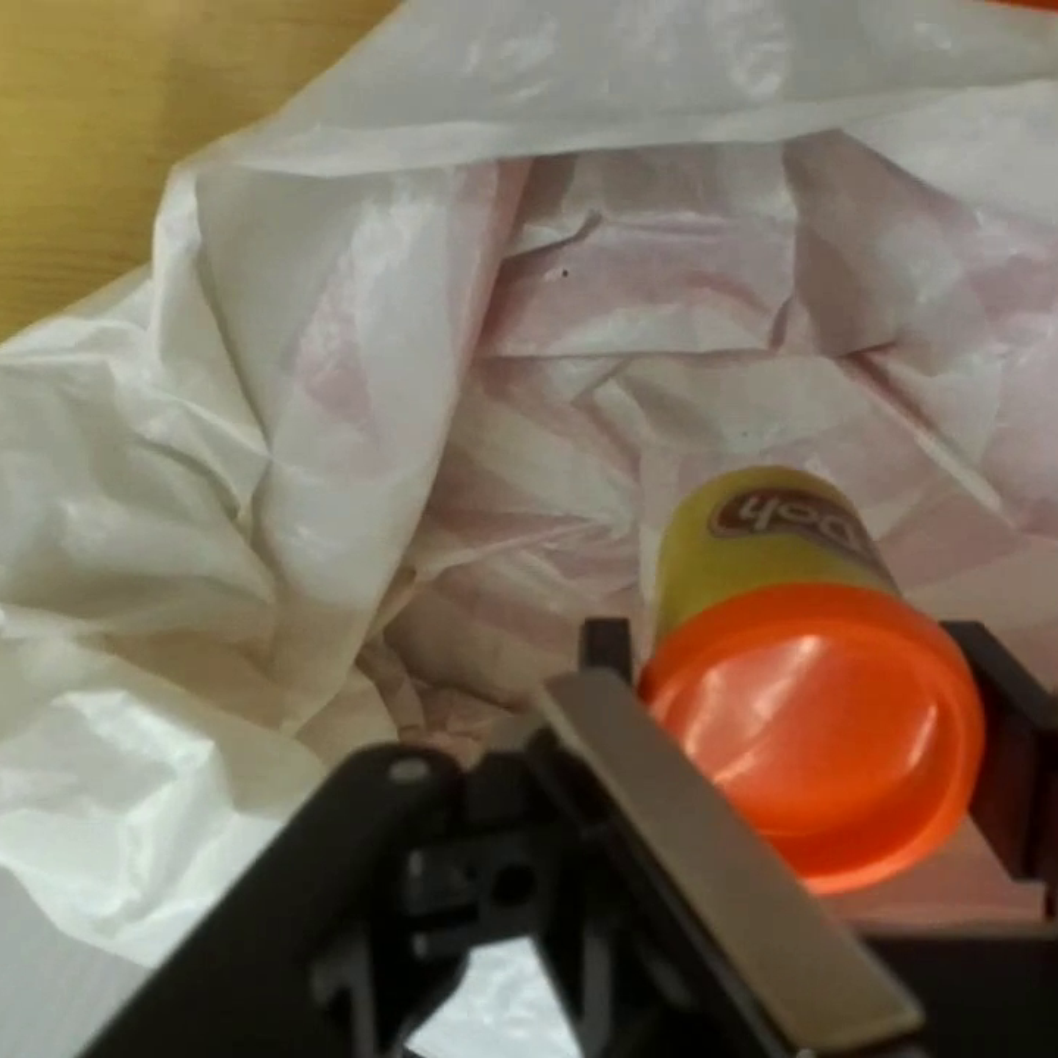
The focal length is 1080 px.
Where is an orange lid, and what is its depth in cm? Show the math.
Position in the image: (810, 692)
Endpoints: (730, 600), (947, 838)
Size in the image = √((947 − 730)² + (838 − 600)²) = 322 px
Actual size ≈ 4.4 cm
Depth = focal length × actual size / size in the image = 1080 × 4.4 / 322 = 14.8 cm
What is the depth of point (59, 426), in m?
0.235
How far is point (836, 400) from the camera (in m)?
0.241
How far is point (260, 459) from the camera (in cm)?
25.0
